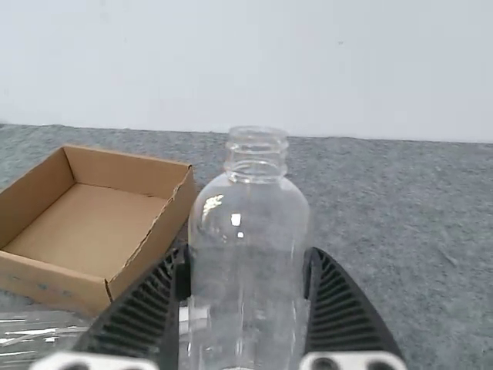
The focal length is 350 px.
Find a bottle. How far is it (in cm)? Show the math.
Position in the image: (240, 265)
Edge pixels: (191, 248), (305, 248)
Span in the image = 305 - 191 = 114 px
Real span ≈ 4.0 cm
Distance from the camera = focal length · real span / span in the image = 350 · 4.0 / 114 = 12.3 cm
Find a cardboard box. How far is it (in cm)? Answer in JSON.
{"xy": [93, 215], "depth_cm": 39.3}
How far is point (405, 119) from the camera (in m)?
0.51
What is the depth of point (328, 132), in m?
0.53
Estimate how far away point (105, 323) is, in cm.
8.6
